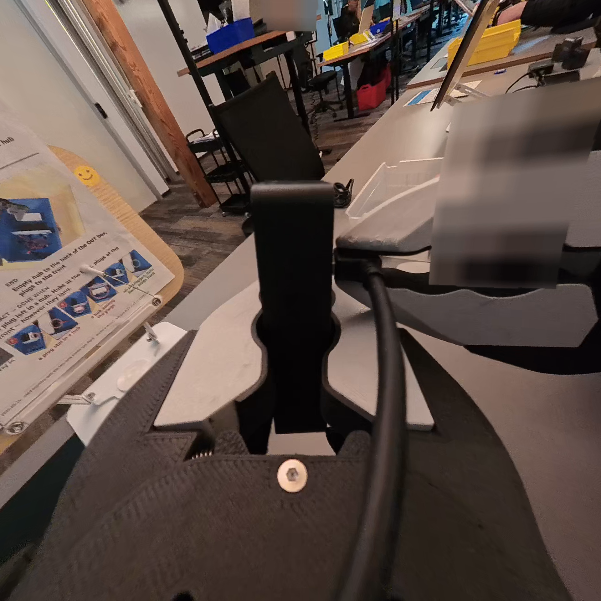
farther one between the point at column 317, row 69 and the point at column 350, row 324	the point at column 317, row 69
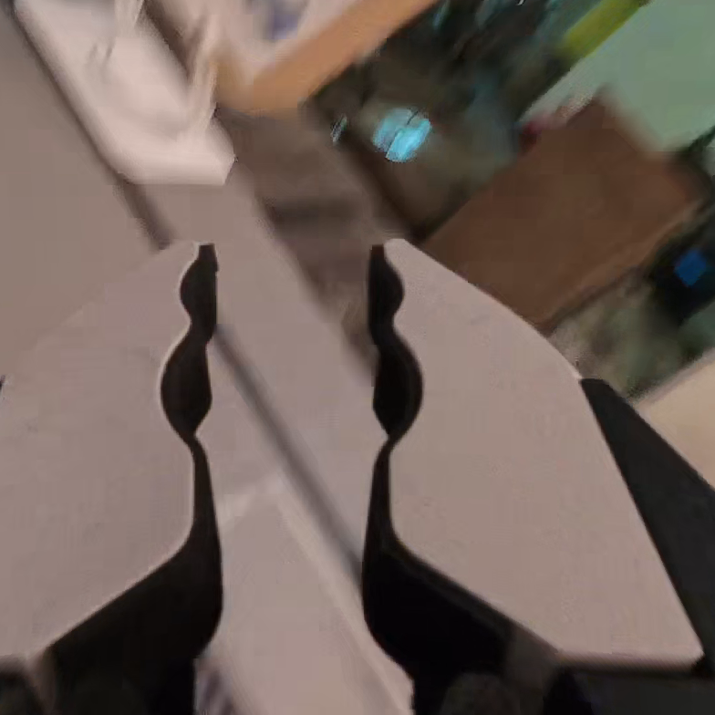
farther one between the point at column 125, row 216 and the point at column 628, row 690	the point at column 125, row 216
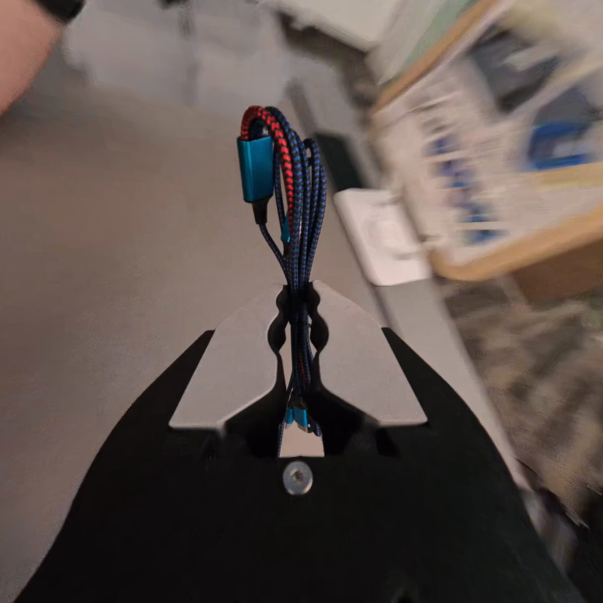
farther one between the point at column 58, row 28 and the point at column 363, row 305	the point at column 363, row 305
